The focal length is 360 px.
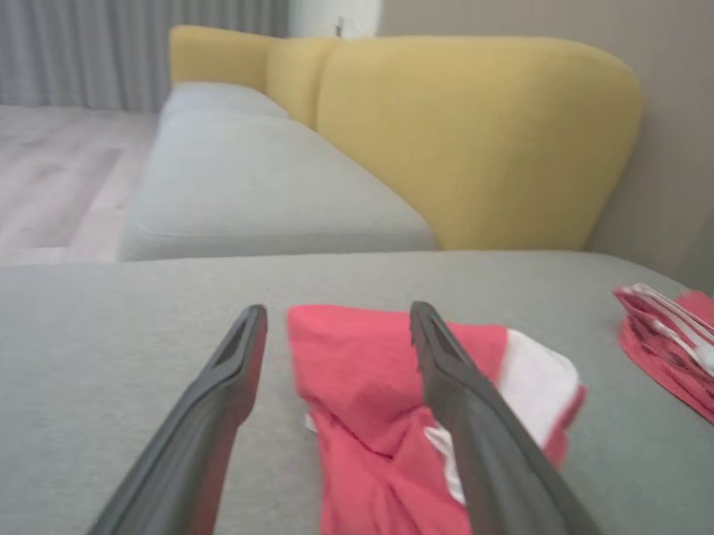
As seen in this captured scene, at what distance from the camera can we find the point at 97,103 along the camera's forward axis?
2.95 metres

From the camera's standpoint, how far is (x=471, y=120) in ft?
2.29

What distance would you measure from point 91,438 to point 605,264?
0.70 meters

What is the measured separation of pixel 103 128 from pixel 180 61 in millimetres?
705

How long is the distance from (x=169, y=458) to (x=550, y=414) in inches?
6.08

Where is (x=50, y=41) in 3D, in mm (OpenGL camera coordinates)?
(-2385, 1776, -2646)

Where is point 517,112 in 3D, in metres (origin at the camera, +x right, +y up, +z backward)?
(0.263, 0.255, -0.618)

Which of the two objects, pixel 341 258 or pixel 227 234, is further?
pixel 227 234

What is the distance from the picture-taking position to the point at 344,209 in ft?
2.20

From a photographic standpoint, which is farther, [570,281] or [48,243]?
[48,243]

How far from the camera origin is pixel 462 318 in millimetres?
358

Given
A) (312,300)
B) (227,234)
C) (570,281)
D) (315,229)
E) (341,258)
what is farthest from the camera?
(315,229)

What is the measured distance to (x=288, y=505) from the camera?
0.19 m

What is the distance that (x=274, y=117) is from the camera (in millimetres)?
1433

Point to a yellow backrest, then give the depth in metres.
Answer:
[477, 134], 0.682 metres

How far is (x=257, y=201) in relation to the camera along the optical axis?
2.055ft

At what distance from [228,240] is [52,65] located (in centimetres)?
348.6

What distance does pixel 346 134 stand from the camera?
4.036 feet
